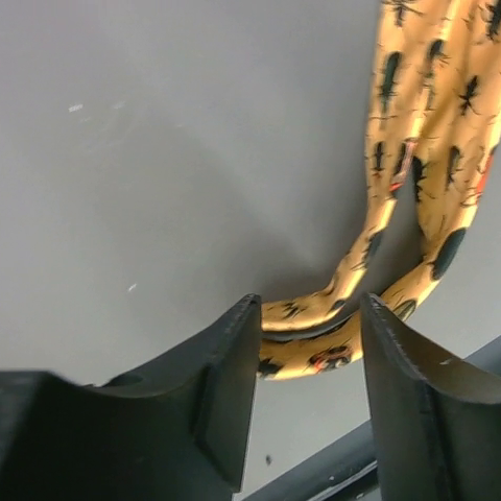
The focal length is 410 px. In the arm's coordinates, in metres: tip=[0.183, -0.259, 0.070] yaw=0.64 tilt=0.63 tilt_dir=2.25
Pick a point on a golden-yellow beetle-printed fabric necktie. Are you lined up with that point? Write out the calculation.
Golden-yellow beetle-printed fabric necktie: at (449, 54)
Spot straight below the gripper: (314, 260)
Gap right in the picture ≈ 0.057 m
Gap up in the picture ≈ 0.093 m
Picture right, in the arm's axes = (cos(yaw), sin(yaw)) = (cos(0.64), sin(0.64)) = (0.802, 0.597)
Picture up, in the arm's axes = (-sin(yaw), cos(yaw)) = (-0.597, 0.802)
Move = gap right × picture right + gap up × picture up = 0.057 × (0.802, 0.597) + 0.093 × (-0.597, 0.802) = (-0.010, 0.109) m
New position = tip + move = (0.183, -0.259) + (-0.010, 0.109) = (0.173, -0.150) m
Length of the move = √((-0.010)² + 0.109²) = 0.109 m
Lined up (within 0.02 m)? 0.109 ≥ 0.02, so no
